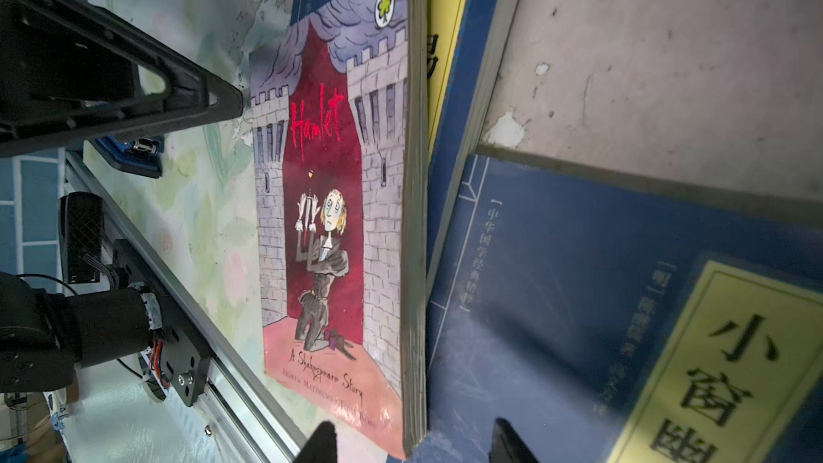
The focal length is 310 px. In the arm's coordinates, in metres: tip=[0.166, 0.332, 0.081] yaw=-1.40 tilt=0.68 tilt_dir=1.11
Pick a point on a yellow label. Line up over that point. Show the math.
Yellow label: pixel (756, 339)
Going straight down, the gripper lands at: (472, 367)
Gap right in the image ≈ 0.087 m
Gap up in the image ≈ 0.028 m
Image right, in the arm's axes = (cos(yaw), sin(yaw)) = (cos(-1.40), sin(-1.40)) = (0.170, -0.985)
Image up, in the arm's axes = (-sin(yaw), cos(yaw)) = (0.985, 0.170)
Move = gap right · image right + gap up · image up = 0.087 · (0.170, -0.985) + 0.028 · (0.985, 0.170) = (0.042, -0.081) m
New position = tip + move = (0.166, 0.332) + (0.042, -0.081) = (0.208, 0.251) m
Distance to move = √(0.042² + (-0.081)²) = 0.091 m
Lined up to begin with (within 0.02 m)? 0.091 ≥ 0.02, so no
